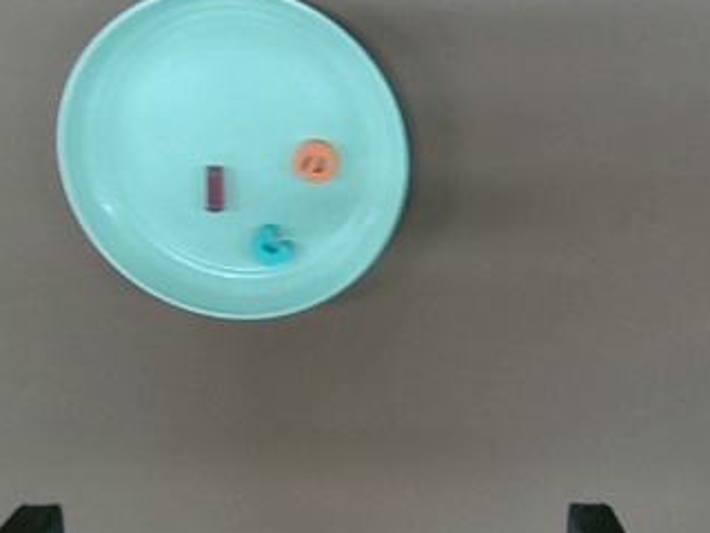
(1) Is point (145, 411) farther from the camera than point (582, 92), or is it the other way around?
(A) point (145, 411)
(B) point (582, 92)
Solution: A
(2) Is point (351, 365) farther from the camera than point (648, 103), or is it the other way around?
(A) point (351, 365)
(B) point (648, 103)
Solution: A
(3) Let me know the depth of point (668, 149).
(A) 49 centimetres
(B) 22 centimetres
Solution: A
